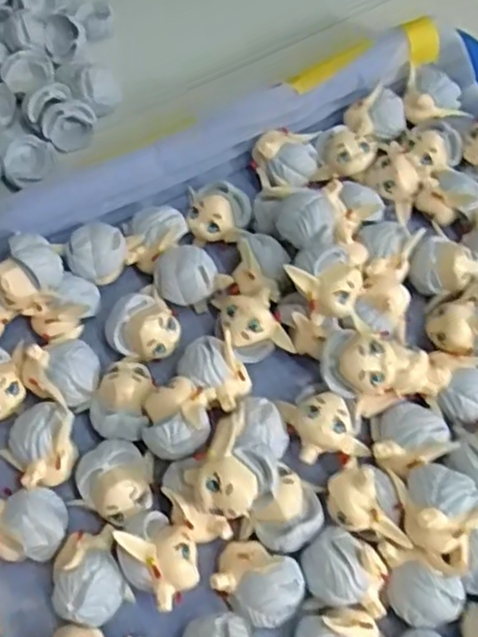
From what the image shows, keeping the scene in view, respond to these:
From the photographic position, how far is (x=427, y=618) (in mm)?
246

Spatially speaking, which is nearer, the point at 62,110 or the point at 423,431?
the point at 423,431

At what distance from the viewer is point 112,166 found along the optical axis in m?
0.273

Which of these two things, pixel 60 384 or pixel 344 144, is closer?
pixel 60 384

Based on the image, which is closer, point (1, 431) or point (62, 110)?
point (1, 431)

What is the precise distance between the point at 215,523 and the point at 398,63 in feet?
0.728

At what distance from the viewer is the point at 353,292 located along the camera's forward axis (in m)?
0.254

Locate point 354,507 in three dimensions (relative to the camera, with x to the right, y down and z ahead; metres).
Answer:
(0.038, 0.062, 0.246)

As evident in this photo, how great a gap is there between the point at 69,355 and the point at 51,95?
4.83 inches

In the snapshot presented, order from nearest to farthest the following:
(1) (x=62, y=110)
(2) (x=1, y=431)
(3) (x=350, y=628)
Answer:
(3) (x=350, y=628), (2) (x=1, y=431), (1) (x=62, y=110)

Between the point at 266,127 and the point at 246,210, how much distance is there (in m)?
0.039

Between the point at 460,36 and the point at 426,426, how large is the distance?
18.6 centimetres

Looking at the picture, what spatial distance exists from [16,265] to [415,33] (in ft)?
0.706

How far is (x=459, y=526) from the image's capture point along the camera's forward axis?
0.786 feet

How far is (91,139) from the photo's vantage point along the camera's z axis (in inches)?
12.26

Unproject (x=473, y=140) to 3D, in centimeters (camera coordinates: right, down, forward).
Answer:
(10.3, -8.0, 30.6)

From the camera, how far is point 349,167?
11.73 inches

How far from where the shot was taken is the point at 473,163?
0.310 meters

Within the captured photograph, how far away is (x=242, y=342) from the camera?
0.861 feet

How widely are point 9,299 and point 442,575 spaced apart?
17.7cm

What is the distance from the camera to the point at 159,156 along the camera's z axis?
277 millimetres

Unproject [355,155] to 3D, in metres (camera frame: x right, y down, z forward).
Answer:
(0.050, -0.071, 0.296)

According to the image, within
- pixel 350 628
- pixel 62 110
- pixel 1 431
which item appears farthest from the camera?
pixel 62 110
